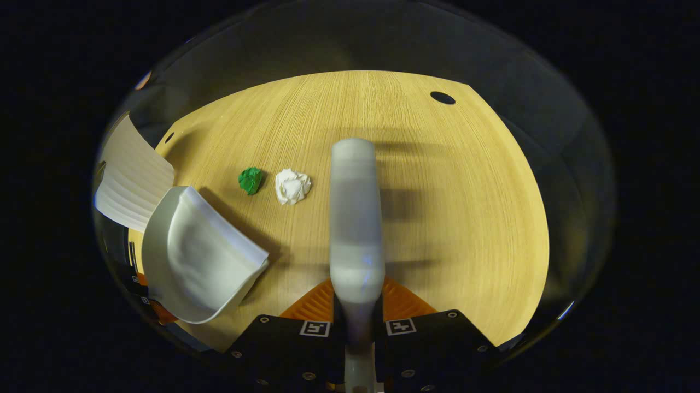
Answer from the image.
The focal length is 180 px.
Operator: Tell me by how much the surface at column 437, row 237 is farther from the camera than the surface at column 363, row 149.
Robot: about 1.3 inches
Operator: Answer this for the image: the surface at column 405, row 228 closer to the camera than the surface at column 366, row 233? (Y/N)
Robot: N
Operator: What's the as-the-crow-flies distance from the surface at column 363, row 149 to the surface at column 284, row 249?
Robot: about 5.4 inches
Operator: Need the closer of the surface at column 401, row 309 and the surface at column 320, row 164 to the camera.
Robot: the surface at column 401, row 309
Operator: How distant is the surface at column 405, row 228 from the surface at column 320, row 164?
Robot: about 5.1 inches
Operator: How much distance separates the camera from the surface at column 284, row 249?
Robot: about 6.7 inches
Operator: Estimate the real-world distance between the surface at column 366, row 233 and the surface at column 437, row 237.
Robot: about 3.9 inches
